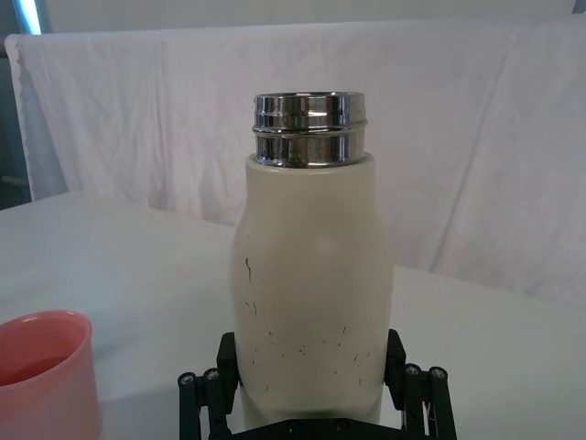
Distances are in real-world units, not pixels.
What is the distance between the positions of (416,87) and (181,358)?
41.5 cm

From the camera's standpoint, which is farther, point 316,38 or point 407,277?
point 316,38

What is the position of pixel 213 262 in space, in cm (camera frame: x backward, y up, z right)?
(-48.7, -5.0, -11.1)

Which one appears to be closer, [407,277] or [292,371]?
[292,371]

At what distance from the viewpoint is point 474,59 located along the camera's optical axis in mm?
422

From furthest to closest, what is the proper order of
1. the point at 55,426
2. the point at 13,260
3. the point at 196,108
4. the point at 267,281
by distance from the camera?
the point at 196,108 > the point at 13,260 > the point at 55,426 > the point at 267,281

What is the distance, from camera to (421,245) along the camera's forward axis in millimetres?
515

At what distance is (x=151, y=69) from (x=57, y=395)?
23.66 inches

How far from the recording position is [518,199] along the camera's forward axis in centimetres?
44.6

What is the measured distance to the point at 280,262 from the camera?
11.6 cm

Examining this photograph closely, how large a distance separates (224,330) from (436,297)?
0.798ft

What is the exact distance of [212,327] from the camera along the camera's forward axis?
361mm

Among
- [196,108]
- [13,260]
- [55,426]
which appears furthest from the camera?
[196,108]

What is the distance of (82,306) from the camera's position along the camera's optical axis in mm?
389

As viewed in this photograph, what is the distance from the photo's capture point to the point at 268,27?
538 millimetres

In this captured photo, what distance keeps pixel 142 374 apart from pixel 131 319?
0.084 meters

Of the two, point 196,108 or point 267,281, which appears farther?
point 196,108

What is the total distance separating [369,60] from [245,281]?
440 millimetres

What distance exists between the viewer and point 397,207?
51.3 centimetres

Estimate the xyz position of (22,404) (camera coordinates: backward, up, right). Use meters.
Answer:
(-0.194, -0.097, -0.148)

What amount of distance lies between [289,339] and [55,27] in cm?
136.2

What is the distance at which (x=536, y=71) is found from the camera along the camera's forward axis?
1.314 feet

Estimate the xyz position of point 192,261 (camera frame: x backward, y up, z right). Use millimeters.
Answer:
(-489, -49, -140)
